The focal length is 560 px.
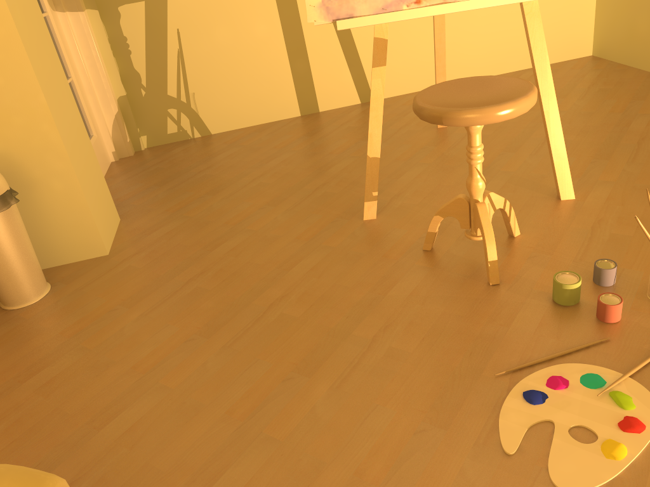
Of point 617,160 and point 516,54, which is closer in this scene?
point 617,160

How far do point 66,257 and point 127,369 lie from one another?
0.86m

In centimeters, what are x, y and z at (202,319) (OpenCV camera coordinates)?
(-39, 24, 181)

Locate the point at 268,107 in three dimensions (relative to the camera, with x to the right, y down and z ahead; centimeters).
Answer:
(-35, -86, 355)

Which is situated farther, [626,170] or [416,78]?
[416,78]

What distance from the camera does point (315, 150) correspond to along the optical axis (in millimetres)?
3006

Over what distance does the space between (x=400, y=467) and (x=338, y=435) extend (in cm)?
17

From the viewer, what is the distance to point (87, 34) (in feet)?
10.2

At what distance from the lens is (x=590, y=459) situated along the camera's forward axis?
115 centimetres

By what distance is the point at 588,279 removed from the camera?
1668 mm

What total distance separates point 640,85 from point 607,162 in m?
1.07

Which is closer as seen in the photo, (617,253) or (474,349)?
(474,349)

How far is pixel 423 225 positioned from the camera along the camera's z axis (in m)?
2.11

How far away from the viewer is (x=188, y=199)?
2.70 m

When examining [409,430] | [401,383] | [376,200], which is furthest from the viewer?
[376,200]

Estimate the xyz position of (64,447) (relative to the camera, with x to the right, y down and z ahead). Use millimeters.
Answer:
(-655, 513, 1415)

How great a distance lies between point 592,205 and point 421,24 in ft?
6.30

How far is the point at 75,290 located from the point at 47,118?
2.08 feet

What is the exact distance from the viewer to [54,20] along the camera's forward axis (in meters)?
2.93

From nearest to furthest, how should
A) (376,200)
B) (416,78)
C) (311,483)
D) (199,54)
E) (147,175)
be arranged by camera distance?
(311,483) < (376,200) < (147,175) < (199,54) < (416,78)

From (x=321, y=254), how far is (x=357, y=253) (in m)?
0.13

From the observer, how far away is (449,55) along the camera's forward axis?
3.60 metres

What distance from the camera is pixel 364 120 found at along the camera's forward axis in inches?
131
